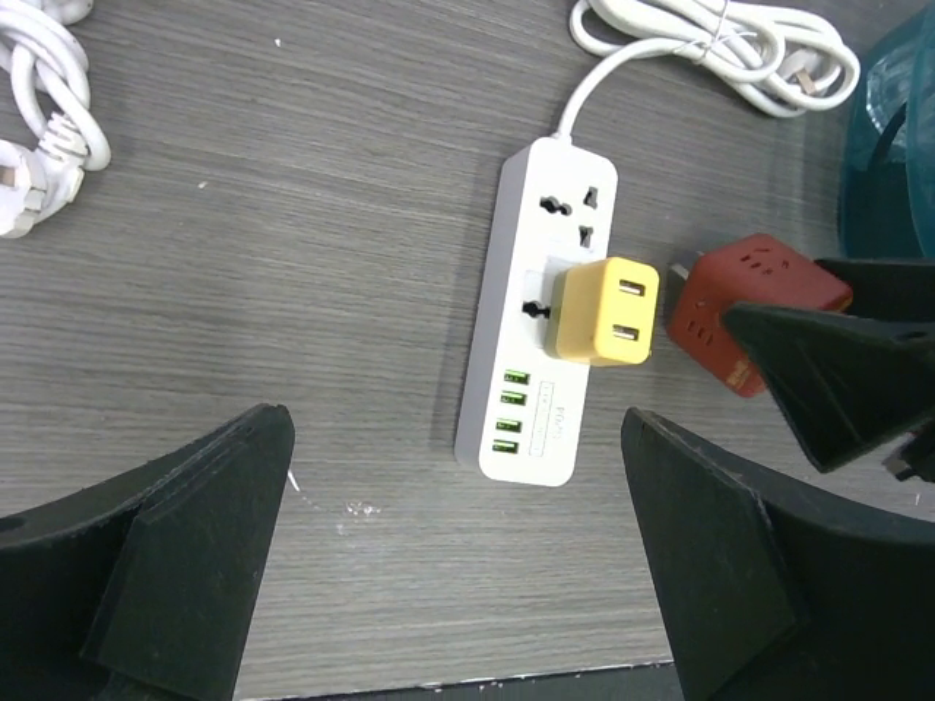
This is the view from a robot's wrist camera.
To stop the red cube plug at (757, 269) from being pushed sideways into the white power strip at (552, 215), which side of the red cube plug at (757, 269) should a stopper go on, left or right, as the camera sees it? left
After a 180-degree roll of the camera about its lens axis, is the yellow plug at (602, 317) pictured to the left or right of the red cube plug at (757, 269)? right
